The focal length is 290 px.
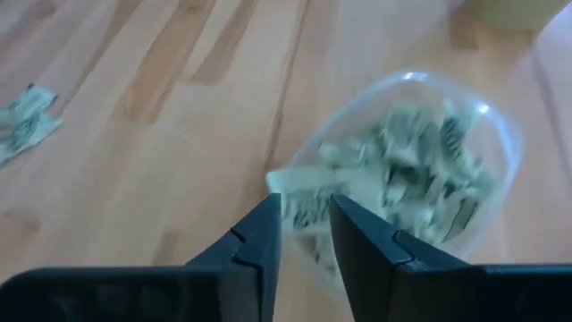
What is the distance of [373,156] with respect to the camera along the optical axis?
0.17m

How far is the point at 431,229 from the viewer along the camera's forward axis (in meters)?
0.14

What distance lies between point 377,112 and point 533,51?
0.529 ft

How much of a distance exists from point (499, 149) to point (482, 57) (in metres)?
0.14

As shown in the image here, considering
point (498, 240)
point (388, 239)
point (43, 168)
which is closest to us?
point (388, 239)

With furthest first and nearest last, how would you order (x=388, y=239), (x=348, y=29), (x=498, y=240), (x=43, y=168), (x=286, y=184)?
(x=348, y=29) → (x=43, y=168) → (x=498, y=240) → (x=286, y=184) → (x=388, y=239)

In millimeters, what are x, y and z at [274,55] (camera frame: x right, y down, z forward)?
(-9, -97, 271)

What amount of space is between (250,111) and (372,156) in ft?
0.37

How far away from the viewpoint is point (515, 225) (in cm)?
18.5

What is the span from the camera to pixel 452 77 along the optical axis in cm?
24.8

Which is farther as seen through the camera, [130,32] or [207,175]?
[130,32]

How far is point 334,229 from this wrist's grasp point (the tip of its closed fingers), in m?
0.01

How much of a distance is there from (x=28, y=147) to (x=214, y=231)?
17.1 cm

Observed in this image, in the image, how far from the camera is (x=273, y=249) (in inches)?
3.01

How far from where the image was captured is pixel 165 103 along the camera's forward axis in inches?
9.79

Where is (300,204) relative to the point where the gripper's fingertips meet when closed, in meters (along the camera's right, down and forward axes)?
(-0.002, 0.004, 0.037)

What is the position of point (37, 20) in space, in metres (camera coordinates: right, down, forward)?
(-0.267, -0.151, 0.314)

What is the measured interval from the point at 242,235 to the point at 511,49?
31.0 centimetres

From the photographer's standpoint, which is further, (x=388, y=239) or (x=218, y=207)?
(x=218, y=207)

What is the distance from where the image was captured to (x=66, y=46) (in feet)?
0.95

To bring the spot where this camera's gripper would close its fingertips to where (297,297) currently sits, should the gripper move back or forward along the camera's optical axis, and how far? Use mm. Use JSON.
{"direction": "forward", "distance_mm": 63}

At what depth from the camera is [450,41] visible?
0.27 metres

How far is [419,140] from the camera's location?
0.561ft

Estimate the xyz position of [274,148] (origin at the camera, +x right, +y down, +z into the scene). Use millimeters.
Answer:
(-7, -9, 222)

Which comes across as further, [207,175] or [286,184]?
[207,175]

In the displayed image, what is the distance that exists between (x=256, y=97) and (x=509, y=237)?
0.672ft

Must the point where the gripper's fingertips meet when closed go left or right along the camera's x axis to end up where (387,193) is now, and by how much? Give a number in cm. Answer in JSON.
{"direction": "right", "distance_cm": 4.2}
